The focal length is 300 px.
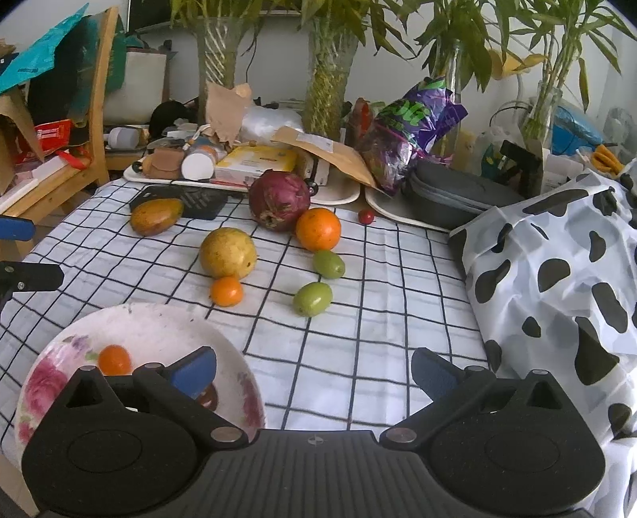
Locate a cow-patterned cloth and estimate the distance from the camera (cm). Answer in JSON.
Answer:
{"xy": [557, 279], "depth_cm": 26.3}

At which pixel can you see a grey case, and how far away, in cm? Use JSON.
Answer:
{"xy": [458, 195], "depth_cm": 36.7}

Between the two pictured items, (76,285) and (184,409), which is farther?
(76,285)

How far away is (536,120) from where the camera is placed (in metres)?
0.44

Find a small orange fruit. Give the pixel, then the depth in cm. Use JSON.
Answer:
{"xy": [114, 360], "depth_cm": 18.5}

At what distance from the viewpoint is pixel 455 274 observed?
353 millimetres

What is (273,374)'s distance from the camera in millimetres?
229

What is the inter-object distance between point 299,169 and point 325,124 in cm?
10.8

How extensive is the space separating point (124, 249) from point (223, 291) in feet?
0.56

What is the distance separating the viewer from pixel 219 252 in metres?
0.27

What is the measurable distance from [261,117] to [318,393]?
0.50 metres

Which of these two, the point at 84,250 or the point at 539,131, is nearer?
the point at 84,250

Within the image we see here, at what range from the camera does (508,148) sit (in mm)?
427

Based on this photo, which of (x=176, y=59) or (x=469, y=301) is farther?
(x=176, y=59)

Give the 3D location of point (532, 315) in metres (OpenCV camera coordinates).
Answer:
(0.230, 0.040, 0.255)

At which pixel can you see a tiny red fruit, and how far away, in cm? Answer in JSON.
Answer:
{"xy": [366, 216], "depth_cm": 40.5}

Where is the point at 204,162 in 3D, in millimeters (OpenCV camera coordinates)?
(-174, -181, 422)

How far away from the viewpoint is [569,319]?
216mm

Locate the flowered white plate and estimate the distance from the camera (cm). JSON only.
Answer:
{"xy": [151, 323], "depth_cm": 22.2}

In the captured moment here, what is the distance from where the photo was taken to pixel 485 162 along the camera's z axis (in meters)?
0.48

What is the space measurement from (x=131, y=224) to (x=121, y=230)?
3.8 cm

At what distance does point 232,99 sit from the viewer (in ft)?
1.53
